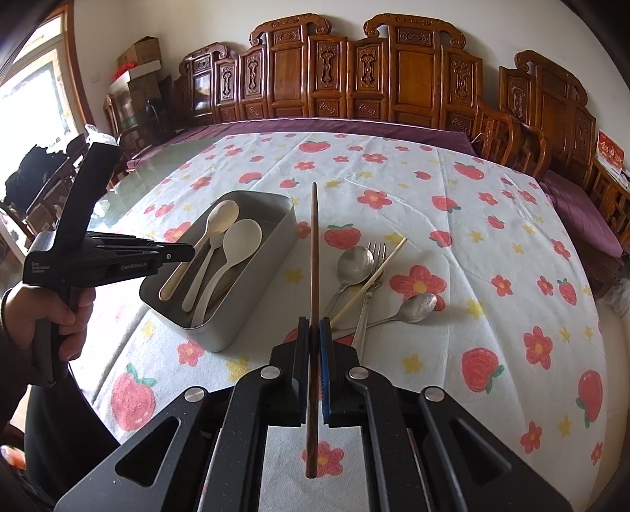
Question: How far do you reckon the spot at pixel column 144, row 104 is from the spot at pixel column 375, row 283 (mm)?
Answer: 2079

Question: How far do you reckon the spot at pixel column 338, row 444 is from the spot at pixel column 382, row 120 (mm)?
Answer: 1312

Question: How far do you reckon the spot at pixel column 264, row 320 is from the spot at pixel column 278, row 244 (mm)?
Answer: 89

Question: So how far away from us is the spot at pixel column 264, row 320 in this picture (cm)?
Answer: 25.4

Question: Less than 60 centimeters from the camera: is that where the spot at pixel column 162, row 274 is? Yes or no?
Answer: yes

